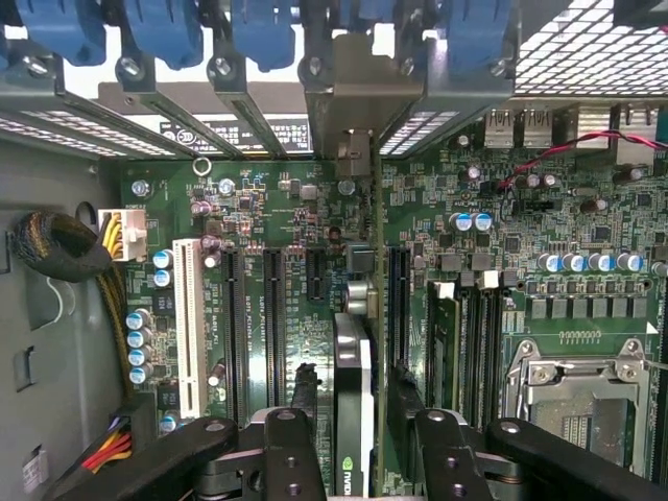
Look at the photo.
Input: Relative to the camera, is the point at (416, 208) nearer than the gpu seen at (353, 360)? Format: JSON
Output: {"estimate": false}
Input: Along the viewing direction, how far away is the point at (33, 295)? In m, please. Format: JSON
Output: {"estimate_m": 0.150}
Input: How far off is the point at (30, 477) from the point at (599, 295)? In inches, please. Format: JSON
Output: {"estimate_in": 10.3}
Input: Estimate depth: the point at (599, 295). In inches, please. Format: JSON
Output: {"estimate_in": 8.2}
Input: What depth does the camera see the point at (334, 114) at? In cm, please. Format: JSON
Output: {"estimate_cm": 11.0}
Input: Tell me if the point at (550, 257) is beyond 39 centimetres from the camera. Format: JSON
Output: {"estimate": false}
